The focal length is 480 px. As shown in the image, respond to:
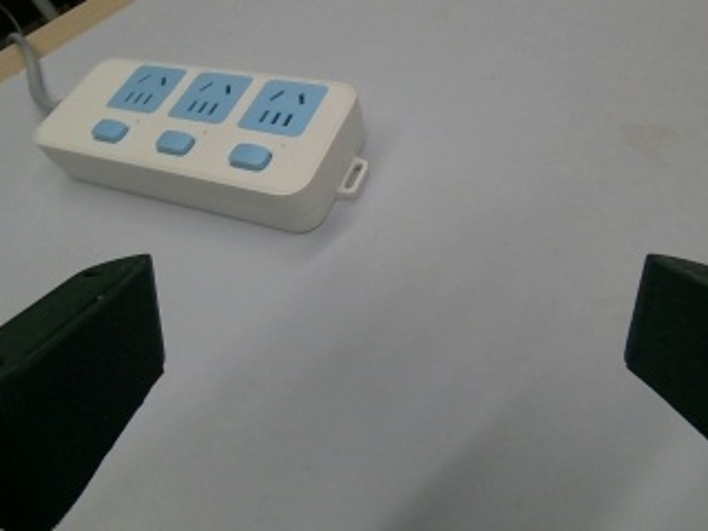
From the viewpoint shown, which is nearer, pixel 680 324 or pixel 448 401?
pixel 680 324

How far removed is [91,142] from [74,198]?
0.134 feet

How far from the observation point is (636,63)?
0.781ft

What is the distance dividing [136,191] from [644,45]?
0.272 meters

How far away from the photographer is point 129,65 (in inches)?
10.51

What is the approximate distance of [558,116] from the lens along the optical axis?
22.8 cm

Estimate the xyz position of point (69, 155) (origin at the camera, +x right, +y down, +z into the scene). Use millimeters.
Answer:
(-144, -56, 242)

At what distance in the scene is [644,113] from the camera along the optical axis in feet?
0.720

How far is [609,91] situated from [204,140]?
0.640 feet

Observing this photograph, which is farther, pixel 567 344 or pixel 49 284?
pixel 49 284

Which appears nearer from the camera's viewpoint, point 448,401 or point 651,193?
point 448,401

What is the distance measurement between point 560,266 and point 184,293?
159 mm

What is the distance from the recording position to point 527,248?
19.4 centimetres

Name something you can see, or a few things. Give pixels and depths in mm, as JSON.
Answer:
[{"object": "power strip", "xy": [204, 138], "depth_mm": 221}]

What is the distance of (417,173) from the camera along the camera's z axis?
0.738 ft

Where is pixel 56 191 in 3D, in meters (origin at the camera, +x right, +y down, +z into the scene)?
(-0.166, -0.041, 0.266)

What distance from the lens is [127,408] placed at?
81 mm

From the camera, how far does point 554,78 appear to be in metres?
0.242
